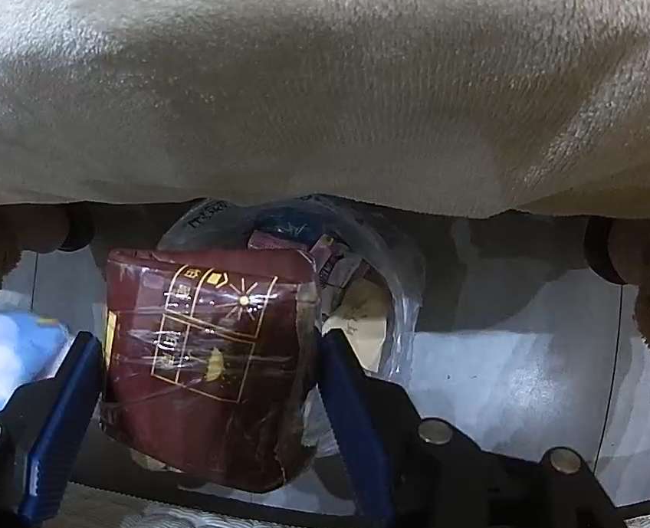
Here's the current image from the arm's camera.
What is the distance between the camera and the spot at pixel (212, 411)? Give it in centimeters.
10.3 cm
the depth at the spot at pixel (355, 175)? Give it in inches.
6.9 in
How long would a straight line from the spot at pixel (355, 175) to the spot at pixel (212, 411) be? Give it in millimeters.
104 mm
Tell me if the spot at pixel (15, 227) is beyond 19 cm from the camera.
yes
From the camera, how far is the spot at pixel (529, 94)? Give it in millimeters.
111 mm
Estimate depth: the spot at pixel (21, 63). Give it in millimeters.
103 mm
